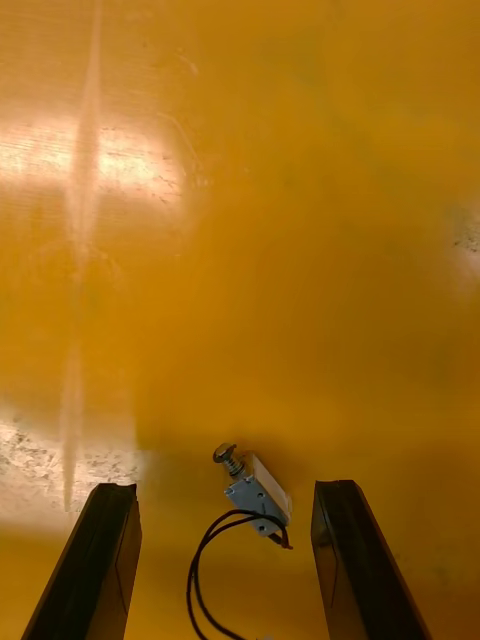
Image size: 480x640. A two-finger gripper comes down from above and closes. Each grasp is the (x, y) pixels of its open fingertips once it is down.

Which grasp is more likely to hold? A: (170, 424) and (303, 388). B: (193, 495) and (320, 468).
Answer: B

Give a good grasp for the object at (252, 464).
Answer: [[214, 519], [310, 465]]

